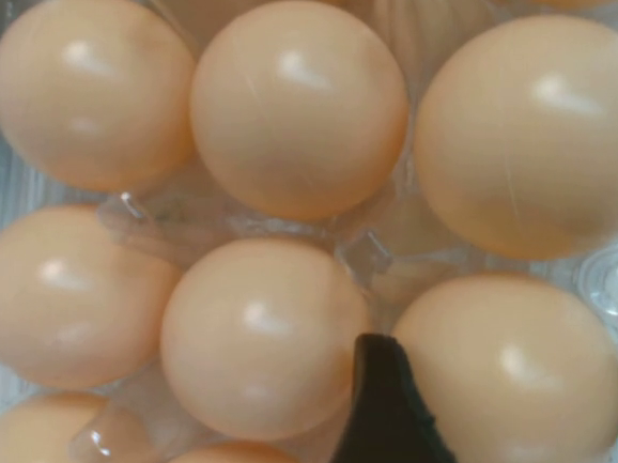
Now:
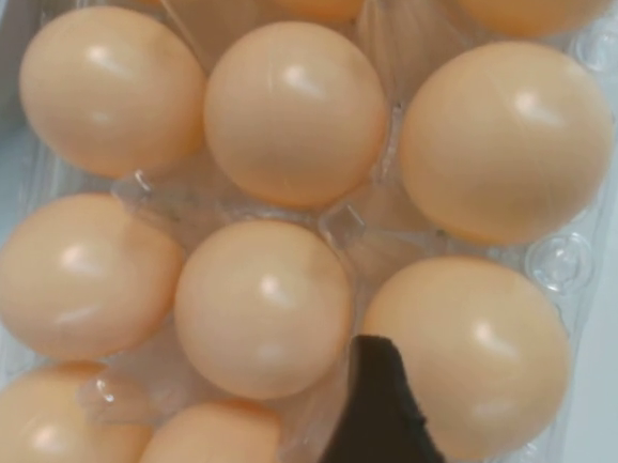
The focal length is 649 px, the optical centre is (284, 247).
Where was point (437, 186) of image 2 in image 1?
[464, 190]
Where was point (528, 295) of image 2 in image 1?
[577, 317]
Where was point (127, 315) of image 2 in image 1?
[116, 343]
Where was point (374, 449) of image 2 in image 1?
on the gripper
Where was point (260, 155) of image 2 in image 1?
[256, 158]
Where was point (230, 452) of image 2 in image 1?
out of view
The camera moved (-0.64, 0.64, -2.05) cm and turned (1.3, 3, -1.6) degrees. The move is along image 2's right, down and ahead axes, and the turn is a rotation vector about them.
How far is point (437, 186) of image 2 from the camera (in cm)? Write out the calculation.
Match in image 1: (464, 190)
Lens distortion: small
Without the rotation = (464, 190) rotated by (-1.3, -3, 1.6) degrees = (429, 210)
Shift in y = 210 - 186 = 24 px
Pixels from centre = 210 - 247 = -37 px
Depth = (focal length * move down - pixels from centre * move ahead) / shift = (649 * 0.64 - (-37) * (-2.05)) / 24 = (415.36 - 75.85) / 24 = 339.51 / 24 = 14.1 cm
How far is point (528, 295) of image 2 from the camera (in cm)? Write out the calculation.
Match in image 1: (577, 317)
Lens distortion: small
Without the rotation = (577, 317) rotated by (-1.3, -3, 1.6) degrees = (536, 338)
Shift in y = 338 - 295 = 43 px
Pixels from centre = 338 - 247 = 91 px
Depth = (focal length * move down - pixels from centre * move ahead) / shift = (649 * 0.64 - 91 * (-2.05)) / 43 = (415.36 - (-186.55)) / 43 = 601.91 / 43 = 14.0 cm
